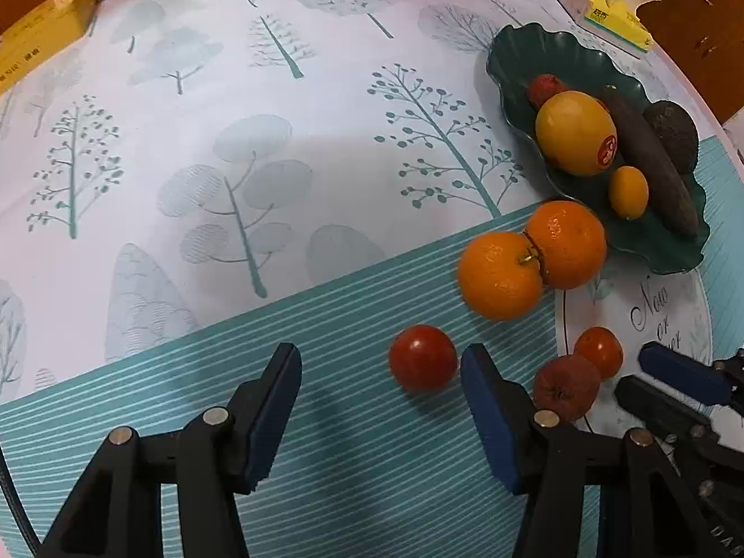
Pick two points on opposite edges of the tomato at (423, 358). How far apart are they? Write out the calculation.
True size ≈ 2.6 cm
Edge pixels: (423, 324), (423, 390)
Size in pixels = 390 - 324 = 66 px
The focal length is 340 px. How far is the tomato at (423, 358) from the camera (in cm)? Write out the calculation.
Depth = focal length * true size / size in pixels = 340 * 2.6 / 66 = 13.4 cm
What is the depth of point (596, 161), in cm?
16.4
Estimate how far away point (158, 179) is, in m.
0.154
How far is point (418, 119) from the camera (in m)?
0.193
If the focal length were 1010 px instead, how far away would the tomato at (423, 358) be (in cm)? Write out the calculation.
Depth = focal length * true size / size in pixels = 1010 * 2.6 / 66 = 39.8 cm
